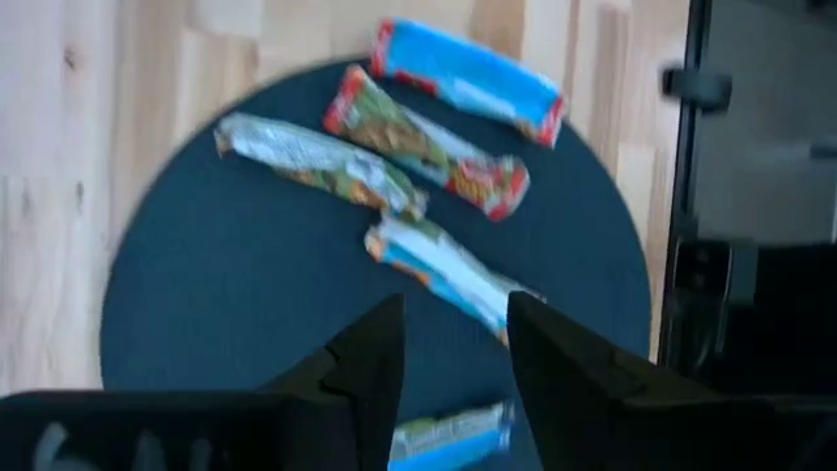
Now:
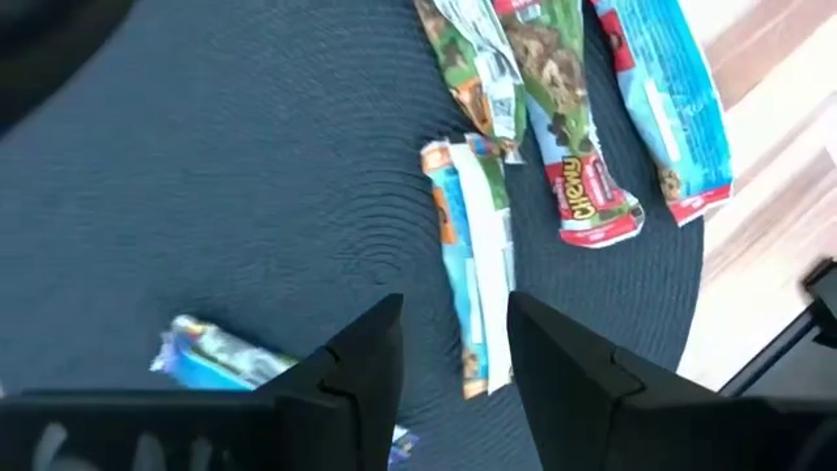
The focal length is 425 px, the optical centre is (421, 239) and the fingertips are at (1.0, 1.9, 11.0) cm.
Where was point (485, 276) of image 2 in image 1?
[465, 283]
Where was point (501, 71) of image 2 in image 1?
[366, 167]
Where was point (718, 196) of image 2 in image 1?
[560, 107]
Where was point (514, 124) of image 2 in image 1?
[402, 190]
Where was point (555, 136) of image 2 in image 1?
[431, 168]
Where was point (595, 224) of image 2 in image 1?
[501, 193]
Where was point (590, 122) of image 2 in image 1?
[443, 146]
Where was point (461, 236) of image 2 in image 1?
[431, 274]
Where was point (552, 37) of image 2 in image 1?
[378, 123]
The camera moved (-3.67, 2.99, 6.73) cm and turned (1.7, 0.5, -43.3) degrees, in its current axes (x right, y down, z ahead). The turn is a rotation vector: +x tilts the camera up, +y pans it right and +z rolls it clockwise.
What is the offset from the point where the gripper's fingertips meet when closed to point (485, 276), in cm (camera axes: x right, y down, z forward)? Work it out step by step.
In image 1: (465, 283)
Lens distortion: small
Corrected for the turn = (465, 283) rotated by (-1.7, -0.5, 43.3) degrees = (415, 312)
Parallax in x = 415 - 485 = -70 px
Pixels from centre = 415 - 421 = -6 px
Depth = (focal length * move right - pixels from centre * move ahead) / parallax = (425 * (-3.67) - (-6) * 6.73) / (-70) = (-1559.75 - (-40.38)) / (-70) = -1519.37 / (-70) = 21.7 cm
Right of the camera = (x - centre x) * depth / focal length = (485 - 421) * 21.7 / 425 = 3.3 cm
Down from the camera = (y - centre y) * depth / focal length = (276 - 239) * 21.7 / 425 = 1.9 cm
From the fingertips = (right, down, depth) - fingertips = (3.3, 1.9, 21.7) - (1.0, 1.9, 11.0) = (2.3, 0.0, 10.7) cm
Between the fingers? no
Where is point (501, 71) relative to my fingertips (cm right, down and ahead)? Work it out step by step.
In image 1: (366, 167)
Lens distortion: small
Corrected for the turn = (366, 167) rotated by (-1.7, -0.5, 43.3) degrees = (422, 159)
Parallax in y = 159 - 71 = 88 px
Pixels from centre = 159 - 239 = -80 px
Depth = (focal length * move down - pixels from centre * move ahead) / parallax = (425 * 2.99 - (-80) * 6.73) / 88 = (1270.75 - (-538.4)) / 88 = 1809.15 / 88 = 20.6 cm
Right of the camera = (x - centre x) * depth / focal length = (501 - 421) * 20.6 / 425 = 3.9 cm
Down from the camera = (y - centre y) * depth / focal length = (71 - 239) * 20.6 / 425 = -8.1 cm
From the fingertips = (right, down, depth) - fingertips = (3.9, -8.1, 20.6) - (1.0, 1.9, 11.0) = (2.9, -10.0, 9.6) cm
Between the fingers? no
